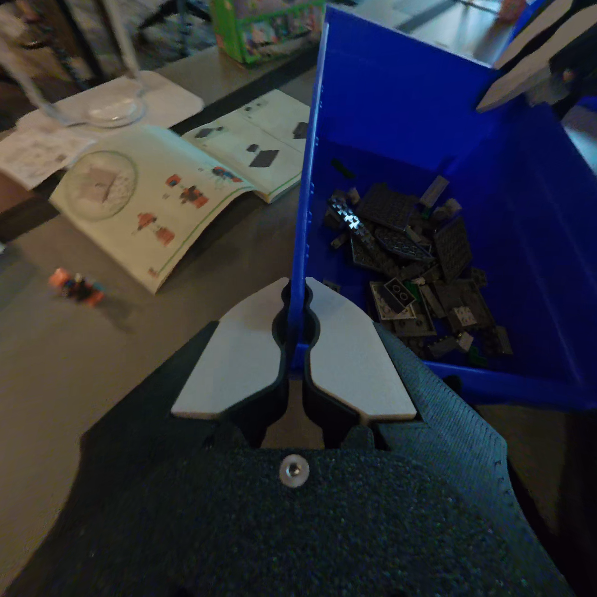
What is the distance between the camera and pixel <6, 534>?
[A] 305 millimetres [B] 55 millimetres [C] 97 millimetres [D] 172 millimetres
[D]
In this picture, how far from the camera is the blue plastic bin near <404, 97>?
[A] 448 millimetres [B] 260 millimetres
[B]
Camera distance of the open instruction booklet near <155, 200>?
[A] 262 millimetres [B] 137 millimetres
[A]
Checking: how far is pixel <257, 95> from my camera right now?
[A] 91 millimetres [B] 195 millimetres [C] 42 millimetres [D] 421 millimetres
[D]
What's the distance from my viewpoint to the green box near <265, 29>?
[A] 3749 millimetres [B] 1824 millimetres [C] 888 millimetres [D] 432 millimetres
[D]
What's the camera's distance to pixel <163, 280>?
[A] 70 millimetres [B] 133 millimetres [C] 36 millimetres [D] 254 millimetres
[D]
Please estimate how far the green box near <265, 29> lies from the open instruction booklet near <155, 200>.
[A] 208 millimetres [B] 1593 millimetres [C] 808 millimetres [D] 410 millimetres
[D]
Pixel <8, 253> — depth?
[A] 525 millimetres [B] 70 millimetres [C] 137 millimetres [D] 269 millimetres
[D]
